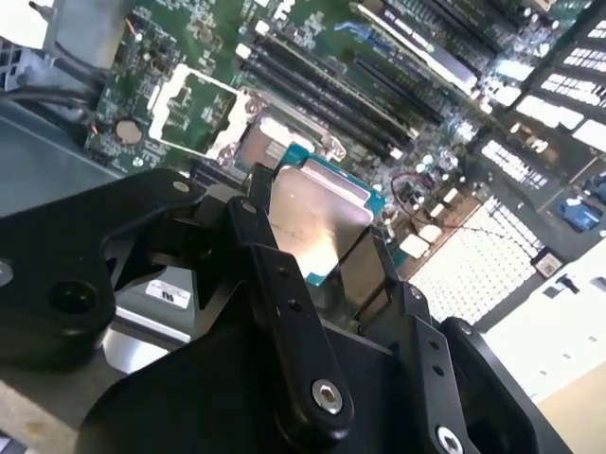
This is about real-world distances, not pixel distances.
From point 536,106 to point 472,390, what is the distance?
10.40 inches

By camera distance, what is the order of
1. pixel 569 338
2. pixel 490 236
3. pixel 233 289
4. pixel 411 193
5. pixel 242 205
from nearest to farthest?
1. pixel 233 289
2. pixel 242 205
3. pixel 490 236
4. pixel 411 193
5. pixel 569 338

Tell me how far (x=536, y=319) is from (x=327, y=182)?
0.174 m

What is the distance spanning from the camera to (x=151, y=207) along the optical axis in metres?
0.090

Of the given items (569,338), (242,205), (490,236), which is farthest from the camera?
(569,338)

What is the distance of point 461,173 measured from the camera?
336 mm

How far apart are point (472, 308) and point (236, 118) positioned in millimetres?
231

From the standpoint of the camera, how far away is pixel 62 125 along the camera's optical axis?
327mm

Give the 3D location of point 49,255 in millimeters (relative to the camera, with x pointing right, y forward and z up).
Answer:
(-44, 65, -5)

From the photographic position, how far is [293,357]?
0.066 m

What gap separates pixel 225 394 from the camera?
0.207 feet

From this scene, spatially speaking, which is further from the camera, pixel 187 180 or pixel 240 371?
pixel 187 180

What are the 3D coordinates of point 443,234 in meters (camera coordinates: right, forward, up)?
(0.127, 0.335, -0.007)

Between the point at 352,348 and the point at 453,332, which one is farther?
the point at 453,332

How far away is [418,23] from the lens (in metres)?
0.275

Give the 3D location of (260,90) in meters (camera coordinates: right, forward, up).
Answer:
(-0.033, 0.298, 0.109)

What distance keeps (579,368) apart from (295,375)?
62.2cm

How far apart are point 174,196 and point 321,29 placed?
231 millimetres

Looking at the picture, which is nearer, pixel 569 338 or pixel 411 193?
pixel 411 193

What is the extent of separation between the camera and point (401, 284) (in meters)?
0.120

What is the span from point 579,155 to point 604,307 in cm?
33.7

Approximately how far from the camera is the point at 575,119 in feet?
0.800

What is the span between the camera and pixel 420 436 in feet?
0.215
